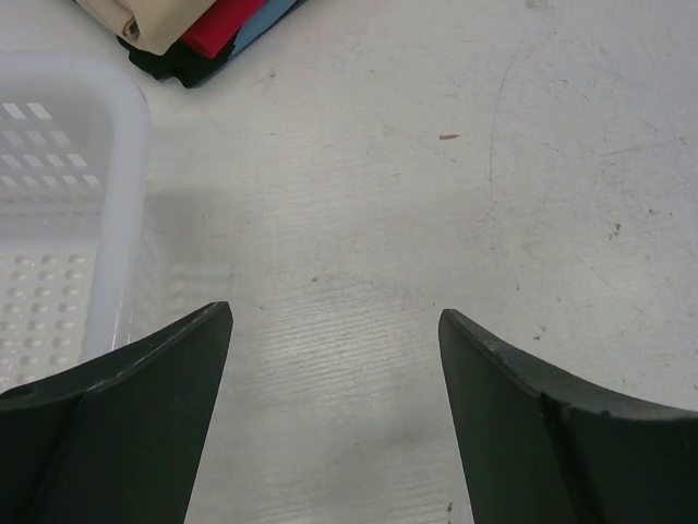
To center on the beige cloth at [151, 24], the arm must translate left.
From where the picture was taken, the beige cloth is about 237 mm away.
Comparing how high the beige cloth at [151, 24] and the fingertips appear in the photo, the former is higher.
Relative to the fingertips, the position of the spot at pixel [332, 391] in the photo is lower.
